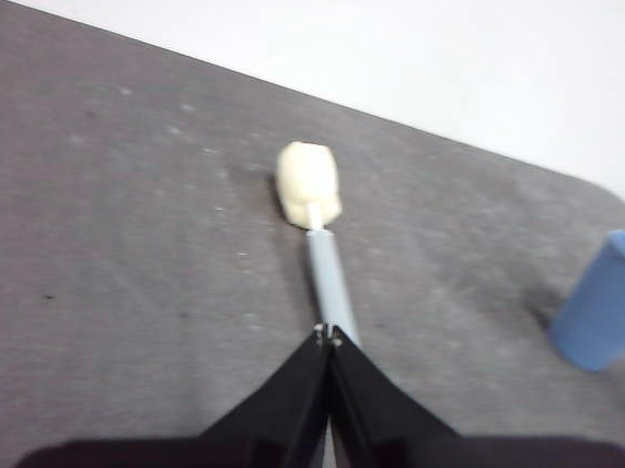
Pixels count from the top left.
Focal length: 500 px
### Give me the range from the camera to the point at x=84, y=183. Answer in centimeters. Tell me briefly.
Relative to the camera, the point at x=84, y=183 sits at a depth of 37.6cm.

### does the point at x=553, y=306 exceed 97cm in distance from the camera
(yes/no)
no

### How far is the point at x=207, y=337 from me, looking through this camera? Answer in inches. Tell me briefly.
In this image, the depth of the point at x=207, y=337 is roughly 11.6in.

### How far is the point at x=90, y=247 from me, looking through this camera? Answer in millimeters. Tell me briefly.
From the viewpoint of this photo, the point at x=90, y=247 is 321mm away.

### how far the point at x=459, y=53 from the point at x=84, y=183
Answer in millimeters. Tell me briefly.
Measured point to point, the point at x=459, y=53 and the point at x=84, y=183 are 664mm apart.

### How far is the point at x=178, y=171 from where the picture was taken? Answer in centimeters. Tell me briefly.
The point at x=178, y=171 is at a depth of 44.7cm.

